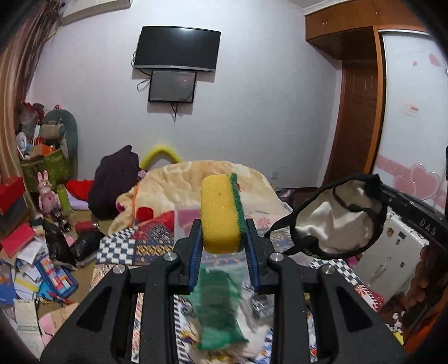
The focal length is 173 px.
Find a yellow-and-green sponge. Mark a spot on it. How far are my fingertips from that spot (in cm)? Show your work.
Where the fingertips would meet: at (223, 225), depth ≈ 13.1 cm
Yellow-and-green sponge: at (223, 213), depth ≈ 11.4 cm
Ahead = object depth - fingertip depth = 11.4 - 13.1 = -1.7 cm
Right of the fingertips ≈ 0.0 cm
Down from the fingertips ≈ -1.3 cm
Total distance = sqrt(ahead^2 + right^2 + down^2) = sqrt((-1.7)^2 + 0.0^2 + (-1.3)^2) = 2.1 cm
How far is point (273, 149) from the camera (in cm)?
186.5
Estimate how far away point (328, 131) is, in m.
2.002
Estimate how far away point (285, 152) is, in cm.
192.7
